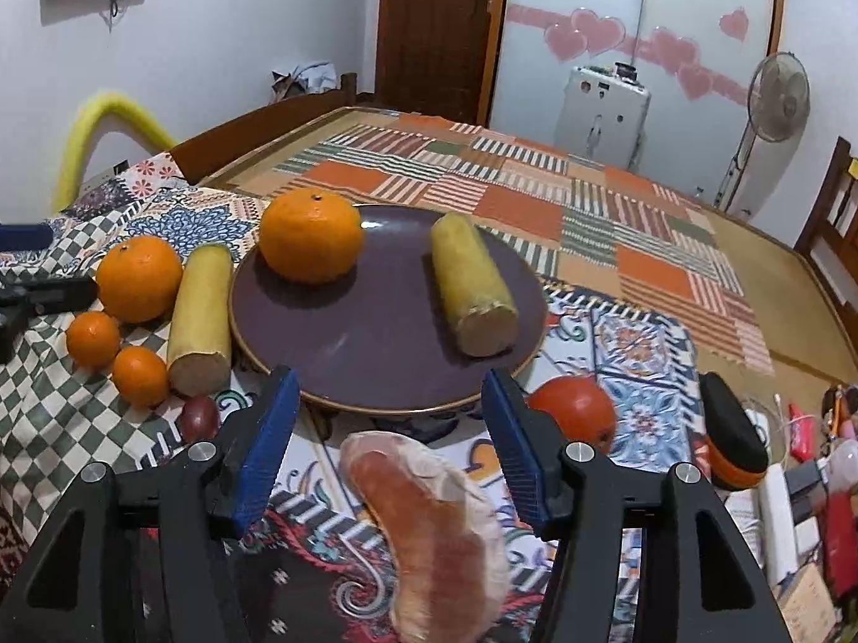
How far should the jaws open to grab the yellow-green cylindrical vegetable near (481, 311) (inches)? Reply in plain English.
For the yellow-green cylindrical vegetable near (481, 311), the width is 1.4 inches.
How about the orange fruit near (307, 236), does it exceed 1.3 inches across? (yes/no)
Yes
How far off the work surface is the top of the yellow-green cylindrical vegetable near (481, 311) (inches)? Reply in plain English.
Measured up from the work surface, the highest point of the yellow-green cylindrical vegetable near (481, 311) is at 1.9 inches.
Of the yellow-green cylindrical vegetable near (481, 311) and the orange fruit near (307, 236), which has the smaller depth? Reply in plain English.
Of the yellow-green cylindrical vegetable near (481, 311) and the orange fruit near (307, 236), the camera is closer to the yellow-green cylindrical vegetable.
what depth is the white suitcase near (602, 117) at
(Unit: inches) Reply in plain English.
In this image, the depth of the white suitcase near (602, 117) is roughly 53.2 inches.
